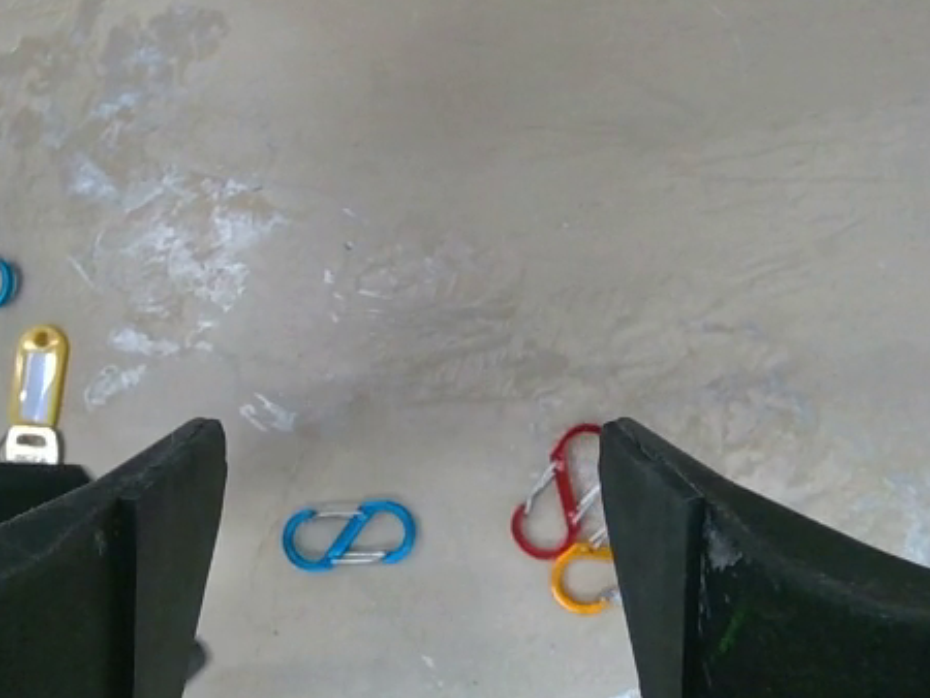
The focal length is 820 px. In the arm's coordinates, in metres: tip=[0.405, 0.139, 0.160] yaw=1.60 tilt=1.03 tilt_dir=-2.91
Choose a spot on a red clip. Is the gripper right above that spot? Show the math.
Red clip: pixel (556, 473)
Going straight down, the gripper lands at: (539, 435)
Error right in the image ≈ 0.006 m
Error up in the image ≈ -0.013 m
Image right, in the arm's axes = (cos(yaw), sin(yaw)) = (cos(1.60), sin(1.60)) = (-0.029, 1.000)
Image up, in the arm's axes = (-sin(yaw), cos(yaw)) = (-1.000, -0.029)
Move = error right × image right + error up × image up = 0.006 × (-0.029, 1.000) + (-0.013) × (-1.000, -0.029) = (0.013, 0.006) m
Target = tip + move = (0.405, 0.139) + (0.013, 0.006) = (0.418, 0.145) m
Length of the move = √(0.013² + 0.006²) = 0.014 m
Lined up (within 0.02 m)? 0.014 < 0.02, so yes
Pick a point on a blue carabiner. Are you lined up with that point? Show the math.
Blue carabiner: pixel (342, 552)
Going straight down, the gripper lands at: (539, 435)
Error right in the image ≈ -0.075 m
Error up in the image ≈ -0.044 m
Image right, in the arm's axes = (cos(yaw), sin(yaw)) = (cos(1.60), sin(1.60)) = (-0.029, 1.000)
Image up, in the arm's axes = (-sin(yaw), cos(yaw)) = (-1.000, -0.029)
Move = error right × image right + error up × image up = -0.075 × (-0.029, 1.000) + (-0.044) × (-1.000, -0.029) = (0.046, -0.074) m
Target = tip + move = (0.405, 0.139) + (0.046, -0.074) = (0.451, 0.065) m
Length of the move = √(0.046² + (-0.074)²) = 0.087 m
Lined up (within 0.02 m)? 0.087 ≥ 0.02, so no
